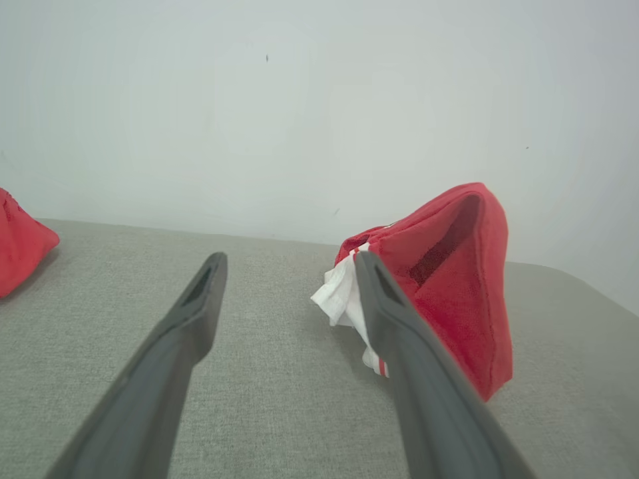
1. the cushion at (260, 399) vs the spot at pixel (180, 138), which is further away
The spot at pixel (180, 138).
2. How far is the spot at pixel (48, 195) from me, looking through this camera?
The depth is 0.532 meters.
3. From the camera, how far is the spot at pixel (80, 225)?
That's 0.392 meters.
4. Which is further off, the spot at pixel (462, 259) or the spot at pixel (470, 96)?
I think the spot at pixel (470, 96).
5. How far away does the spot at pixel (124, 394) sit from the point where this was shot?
I'd say 0.057 meters.
